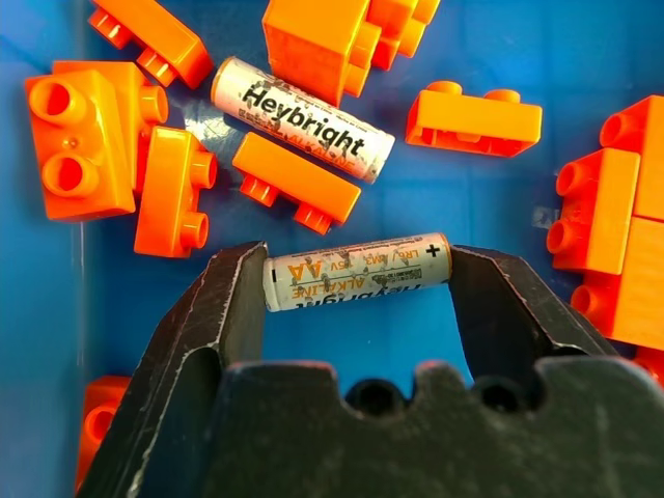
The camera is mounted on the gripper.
depth to the point at (x=180, y=57): 10 cm
sensor-to-AA battery at (x=358, y=272) distance: 11 cm
closer to camera (the point at (x=42, y=112) vs the point at (x=441, y=371)): The point at (x=441, y=371)
the AA battery at (x=358, y=272) ↔ the point at (x=568, y=59) distance: 8 cm
distance camera to the point at (x=154, y=33): 9 cm
distance camera to the point at (x=568, y=59): 11 cm
viewer distance to the point at (x=29, y=305): 9 cm
camera range to the point at (x=198, y=295): 8 cm
